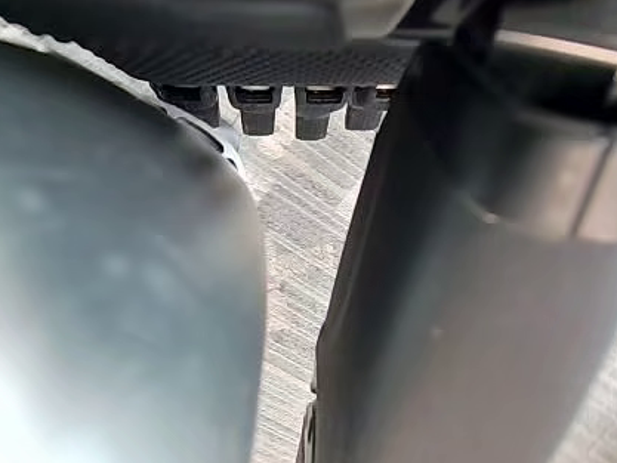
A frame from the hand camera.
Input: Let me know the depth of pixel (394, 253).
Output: The image puts pixel (394, 253) at a depth of 5.4 cm.
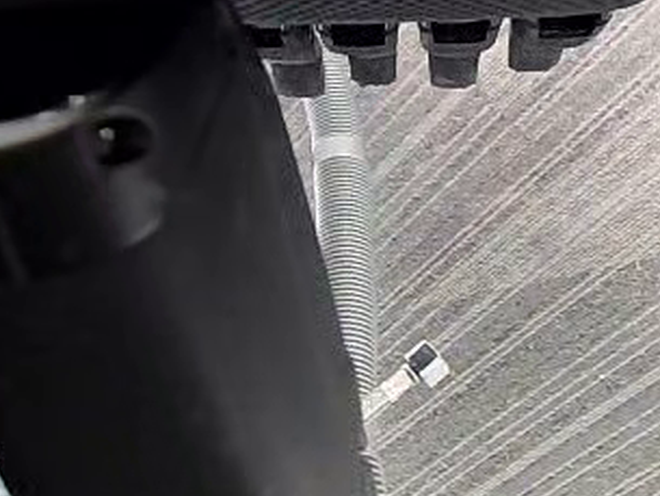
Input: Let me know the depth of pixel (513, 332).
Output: The image puts pixel (513, 332) at a depth of 67.1 cm.
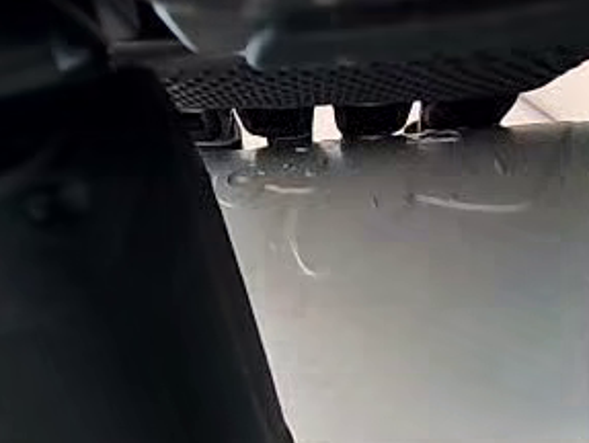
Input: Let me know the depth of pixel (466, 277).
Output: The image puts pixel (466, 277) at a depth of 11.0 cm.
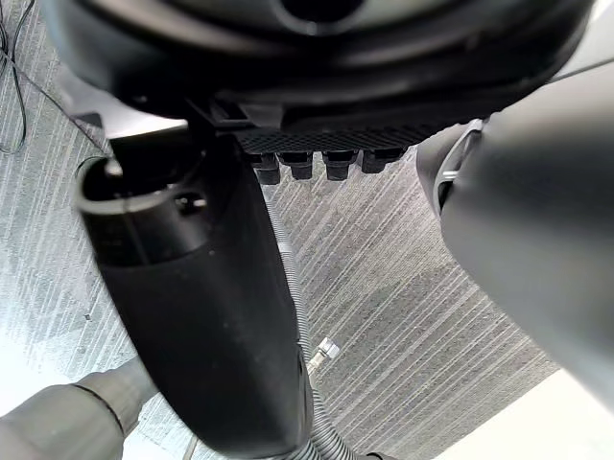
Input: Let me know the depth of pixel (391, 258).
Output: The image puts pixel (391, 258) at a depth of 63.4 cm.
